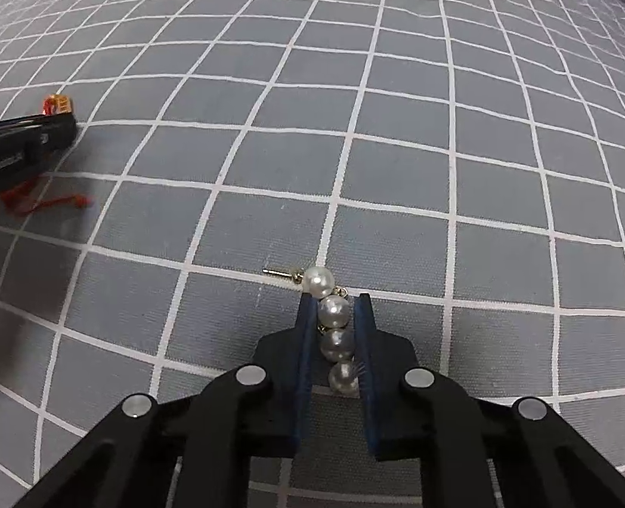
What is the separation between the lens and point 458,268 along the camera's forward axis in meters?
0.13

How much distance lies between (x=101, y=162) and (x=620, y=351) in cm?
25.5

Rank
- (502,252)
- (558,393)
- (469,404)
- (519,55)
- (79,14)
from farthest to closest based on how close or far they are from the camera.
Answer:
(79,14) → (519,55) → (502,252) → (558,393) → (469,404)

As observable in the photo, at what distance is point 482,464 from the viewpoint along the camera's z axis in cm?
4.9

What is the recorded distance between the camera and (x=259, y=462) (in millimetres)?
106

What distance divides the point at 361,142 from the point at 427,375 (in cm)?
11.5

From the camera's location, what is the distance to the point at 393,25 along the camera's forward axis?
0.21 meters

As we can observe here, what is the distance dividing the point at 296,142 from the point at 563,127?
0.15 meters

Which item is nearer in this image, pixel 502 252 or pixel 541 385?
pixel 541 385

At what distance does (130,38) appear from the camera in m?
0.20

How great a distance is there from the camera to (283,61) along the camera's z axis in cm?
18.7

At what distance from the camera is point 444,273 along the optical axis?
0.13m

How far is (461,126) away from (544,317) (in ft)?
0.33

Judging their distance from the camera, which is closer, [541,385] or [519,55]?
[541,385]

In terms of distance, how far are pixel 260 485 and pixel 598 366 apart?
0.448 feet

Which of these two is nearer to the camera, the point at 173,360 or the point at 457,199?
the point at 173,360

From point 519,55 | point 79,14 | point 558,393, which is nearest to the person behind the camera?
point 558,393

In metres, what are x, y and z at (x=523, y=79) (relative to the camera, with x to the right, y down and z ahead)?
(0.134, -0.109, 0.186)

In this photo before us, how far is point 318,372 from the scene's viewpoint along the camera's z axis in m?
0.12

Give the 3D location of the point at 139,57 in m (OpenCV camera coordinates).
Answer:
(-0.114, -0.121, 0.192)

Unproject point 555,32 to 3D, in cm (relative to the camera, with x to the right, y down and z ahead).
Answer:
(20.9, -18.7, 22.2)

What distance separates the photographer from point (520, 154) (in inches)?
6.22

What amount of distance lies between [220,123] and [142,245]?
7.0cm
